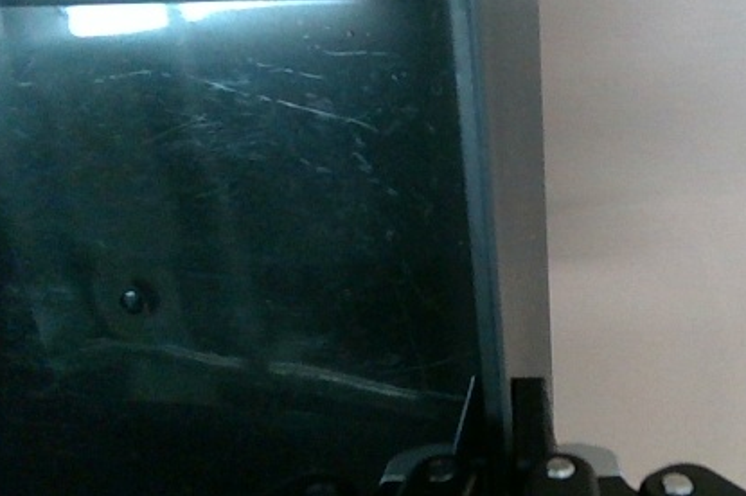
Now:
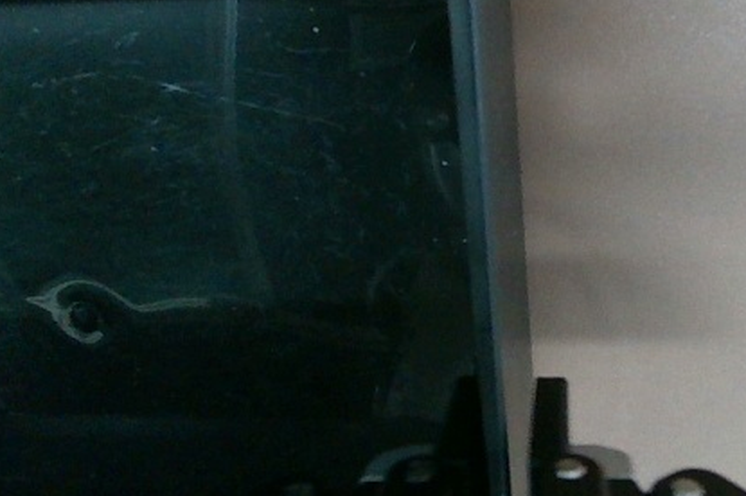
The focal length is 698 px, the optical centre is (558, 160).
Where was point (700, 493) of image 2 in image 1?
on the gripper
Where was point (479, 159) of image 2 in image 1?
moved
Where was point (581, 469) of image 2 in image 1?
on the gripper
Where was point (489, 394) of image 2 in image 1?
on the gripper
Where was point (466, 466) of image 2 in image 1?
on the gripper
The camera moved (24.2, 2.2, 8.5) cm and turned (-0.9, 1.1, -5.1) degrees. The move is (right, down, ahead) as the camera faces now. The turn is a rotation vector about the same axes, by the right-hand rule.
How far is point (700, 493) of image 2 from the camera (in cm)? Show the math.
In image 1: it moves with the camera, so can't triangulate
Estimated depth ≈ 10.7 cm
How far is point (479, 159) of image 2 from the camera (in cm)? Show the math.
In image 1: it moved, so can't triangulate
Estimated depth ≈ 11.3 cm
